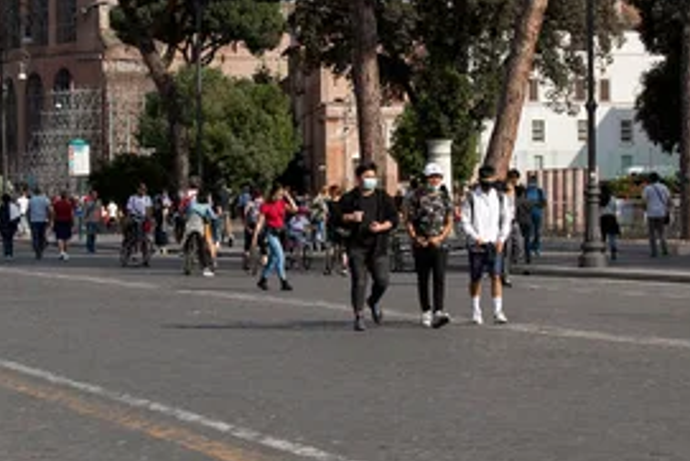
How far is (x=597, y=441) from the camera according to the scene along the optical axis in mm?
10948

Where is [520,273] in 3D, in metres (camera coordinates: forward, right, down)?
(36.33, 2.87, 0.71)

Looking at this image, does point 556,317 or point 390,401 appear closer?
point 390,401

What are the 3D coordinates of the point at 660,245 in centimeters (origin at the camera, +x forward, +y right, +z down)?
(4244, 603, 29)

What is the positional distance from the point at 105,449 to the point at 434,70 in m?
46.8

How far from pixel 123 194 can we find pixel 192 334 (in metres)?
51.3

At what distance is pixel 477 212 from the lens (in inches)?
829

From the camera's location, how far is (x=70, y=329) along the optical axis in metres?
21.5

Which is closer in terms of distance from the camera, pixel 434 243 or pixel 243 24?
pixel 434 243

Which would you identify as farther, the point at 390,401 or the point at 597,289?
the point at 597,289

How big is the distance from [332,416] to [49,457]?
6.93ft

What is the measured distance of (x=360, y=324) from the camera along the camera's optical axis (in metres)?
20.8

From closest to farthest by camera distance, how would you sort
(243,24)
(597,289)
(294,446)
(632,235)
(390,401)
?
1. (294,446)
2. (390,401)
3. (597,289)
4. (632,235)
5. (243,24)

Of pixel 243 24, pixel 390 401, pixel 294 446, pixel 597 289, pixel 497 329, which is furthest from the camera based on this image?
pixel 243 24

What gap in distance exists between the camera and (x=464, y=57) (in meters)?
58.1

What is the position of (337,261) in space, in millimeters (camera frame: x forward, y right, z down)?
(38912, -134, 536)

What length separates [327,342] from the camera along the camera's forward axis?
19.0m

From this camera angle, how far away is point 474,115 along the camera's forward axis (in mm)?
56067

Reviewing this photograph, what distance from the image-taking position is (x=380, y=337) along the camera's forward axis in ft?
64.1

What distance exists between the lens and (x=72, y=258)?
167 feet

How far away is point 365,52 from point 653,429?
91.0 ft

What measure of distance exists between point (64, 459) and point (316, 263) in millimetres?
33517

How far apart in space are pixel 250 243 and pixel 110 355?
23716 millimetres
